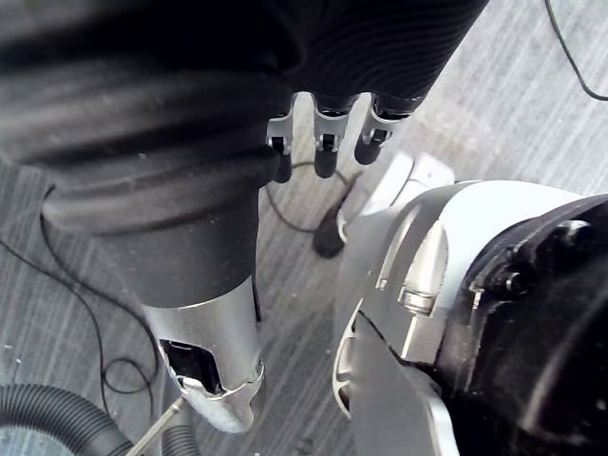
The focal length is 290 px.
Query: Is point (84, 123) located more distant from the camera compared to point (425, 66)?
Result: no
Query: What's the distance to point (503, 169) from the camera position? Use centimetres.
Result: 54.8
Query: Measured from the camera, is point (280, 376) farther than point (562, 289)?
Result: yes
